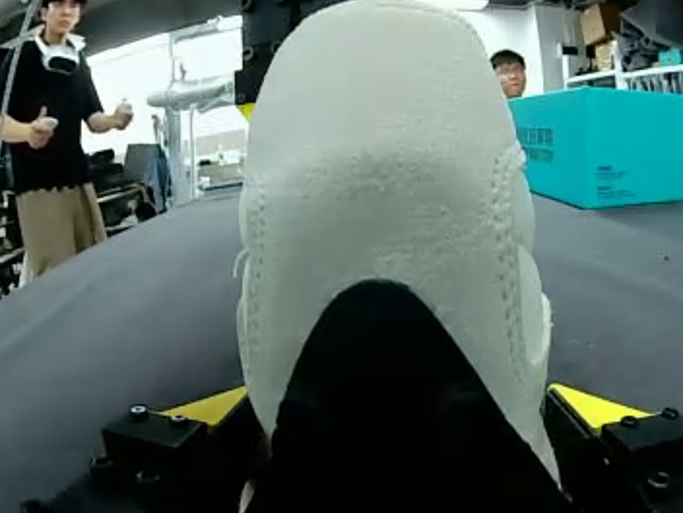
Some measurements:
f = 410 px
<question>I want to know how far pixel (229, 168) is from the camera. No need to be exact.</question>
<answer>442 cm</answer>
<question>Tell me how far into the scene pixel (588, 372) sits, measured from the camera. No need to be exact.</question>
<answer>14 cm</answer>
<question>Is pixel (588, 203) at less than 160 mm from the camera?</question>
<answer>no</answer>
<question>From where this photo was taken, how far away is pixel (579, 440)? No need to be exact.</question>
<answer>7 cm</answer>
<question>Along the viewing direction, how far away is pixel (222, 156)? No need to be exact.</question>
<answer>465 cm</answer>
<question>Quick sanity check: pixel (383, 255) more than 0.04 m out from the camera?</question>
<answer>yes</answer>
